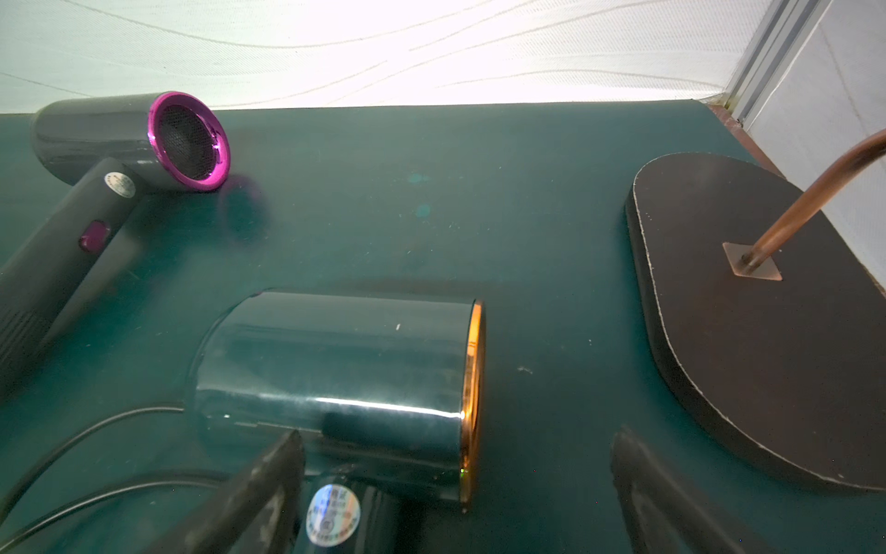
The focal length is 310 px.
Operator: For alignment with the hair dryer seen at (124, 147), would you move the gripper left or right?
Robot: left
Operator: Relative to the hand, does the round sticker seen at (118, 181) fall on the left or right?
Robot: left
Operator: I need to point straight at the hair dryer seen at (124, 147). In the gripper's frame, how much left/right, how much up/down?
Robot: left 0.274m, up 0.058m
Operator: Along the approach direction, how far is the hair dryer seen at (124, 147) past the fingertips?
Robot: 0.206m
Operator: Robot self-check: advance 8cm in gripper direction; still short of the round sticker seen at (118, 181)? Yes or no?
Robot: yes
